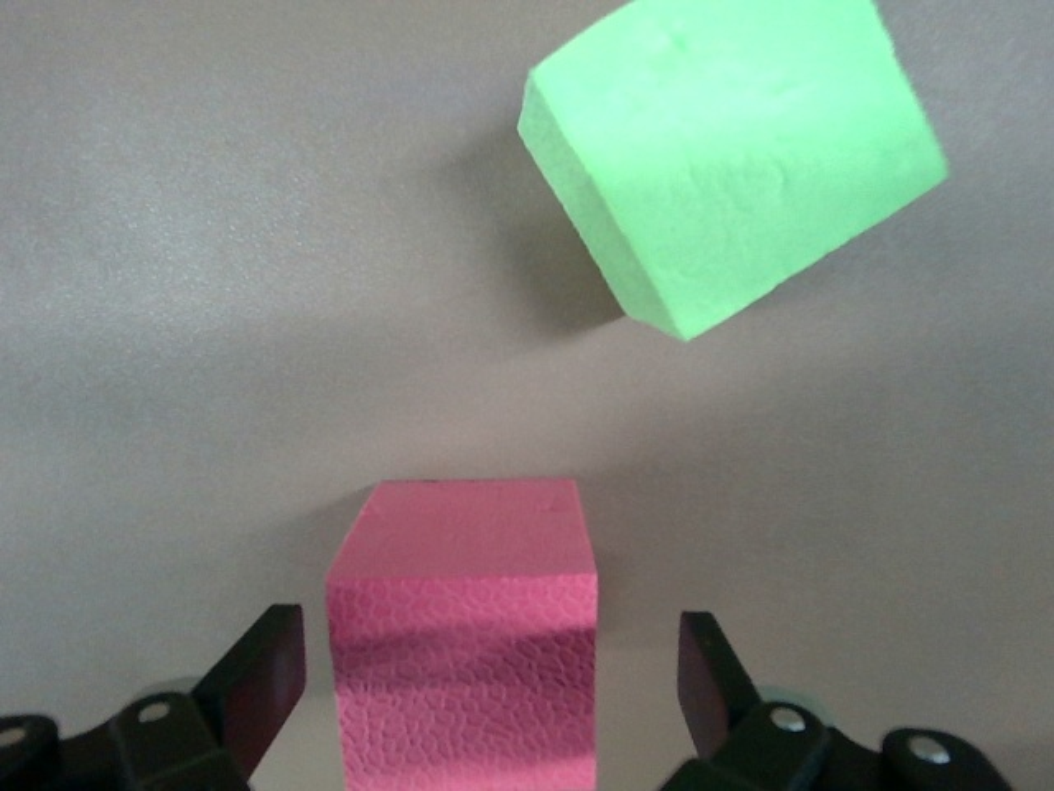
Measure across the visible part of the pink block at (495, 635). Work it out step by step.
Real size ≈ 5.8 cm
Edges: (331, 635), (595, 635)
Size in the image = 595 - 331 = 264 px
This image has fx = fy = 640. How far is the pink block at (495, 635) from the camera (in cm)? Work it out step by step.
Depth = focal length * real size / size in the image = 640 * 5.8 / 264 = 14.1 cm
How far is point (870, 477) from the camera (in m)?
0.20
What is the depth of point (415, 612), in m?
0.14
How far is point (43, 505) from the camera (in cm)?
19.3
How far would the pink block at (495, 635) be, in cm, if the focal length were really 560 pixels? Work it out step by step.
Depth = focal length * real size / size in the image = 560 * 5.8 / 264 = 12.3 cm
